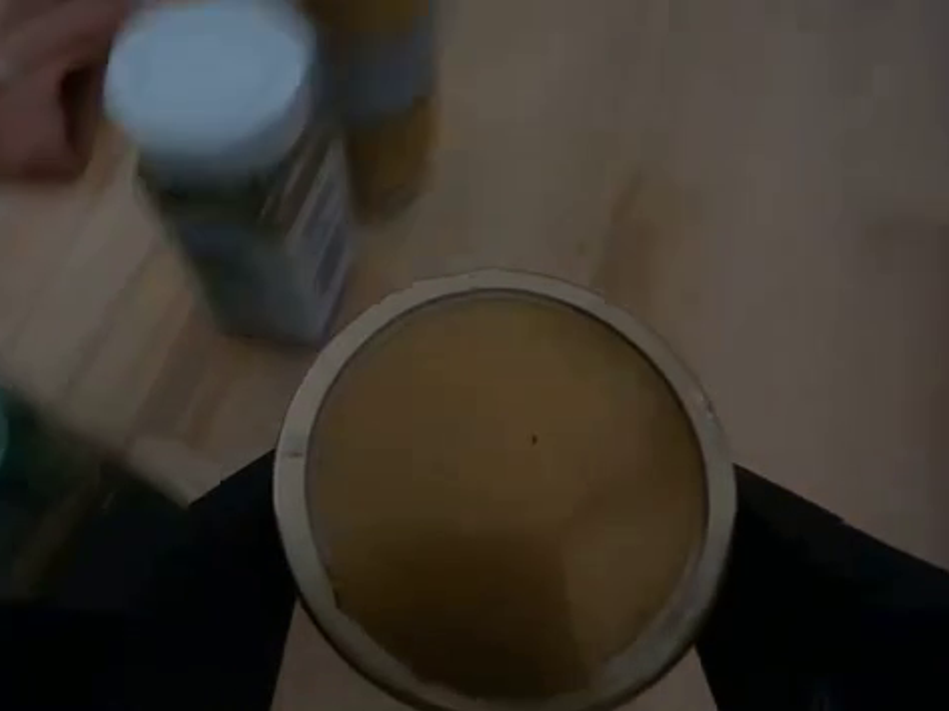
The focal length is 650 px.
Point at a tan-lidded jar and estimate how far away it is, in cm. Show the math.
Location: (507, 487)
Edges: (275, 495), (735, 495)
Span in pixels = 735 - 275 = 460 px
Physical span ≈ 5.8 cm
Depth = focal length * physical span / span in pixels = 650 * 5.8 / 460 = 8.2 cm
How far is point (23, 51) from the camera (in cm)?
26.6
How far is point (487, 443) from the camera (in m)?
0.08
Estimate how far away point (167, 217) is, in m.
0.16
